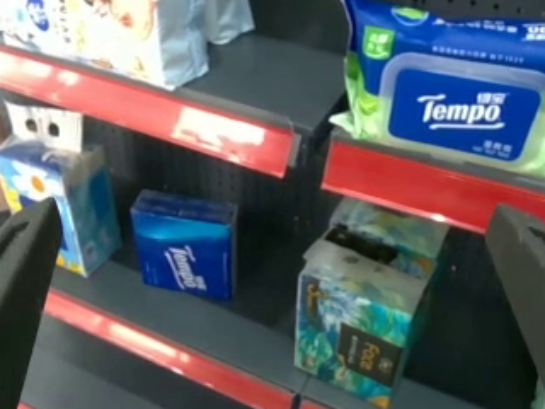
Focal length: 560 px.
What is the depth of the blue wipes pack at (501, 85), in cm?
38.6
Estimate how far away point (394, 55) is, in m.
0.406
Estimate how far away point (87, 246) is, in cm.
92.8
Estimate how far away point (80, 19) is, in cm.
52.6
